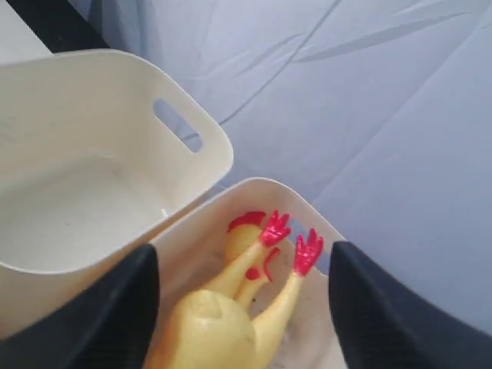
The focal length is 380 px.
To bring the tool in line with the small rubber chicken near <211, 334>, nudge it left.
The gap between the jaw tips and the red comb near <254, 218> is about 298 mm.
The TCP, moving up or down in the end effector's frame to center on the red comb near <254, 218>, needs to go 126 mm down.
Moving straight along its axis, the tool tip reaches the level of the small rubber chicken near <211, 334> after 122 mm.
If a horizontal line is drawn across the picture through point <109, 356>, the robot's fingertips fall above it.
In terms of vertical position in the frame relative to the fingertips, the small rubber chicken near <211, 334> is further down.
